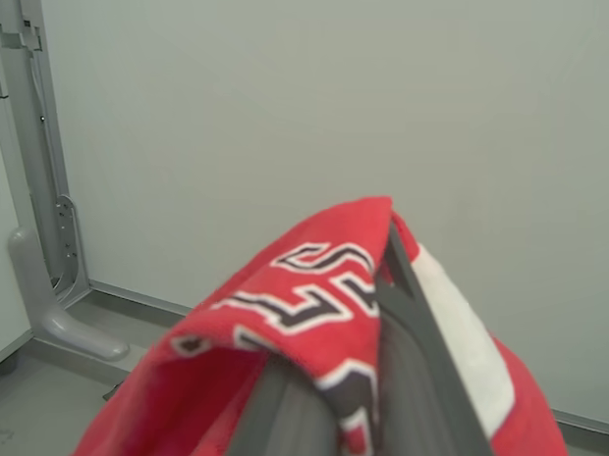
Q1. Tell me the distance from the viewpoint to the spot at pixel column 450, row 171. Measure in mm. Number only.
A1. 574

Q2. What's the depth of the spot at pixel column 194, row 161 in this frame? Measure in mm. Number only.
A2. 700

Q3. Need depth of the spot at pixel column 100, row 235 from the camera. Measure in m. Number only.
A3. 0.834

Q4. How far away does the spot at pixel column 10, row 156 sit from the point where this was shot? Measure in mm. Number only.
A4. 658

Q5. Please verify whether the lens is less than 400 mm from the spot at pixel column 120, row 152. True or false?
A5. false

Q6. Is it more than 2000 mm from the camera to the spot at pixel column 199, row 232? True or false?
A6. false

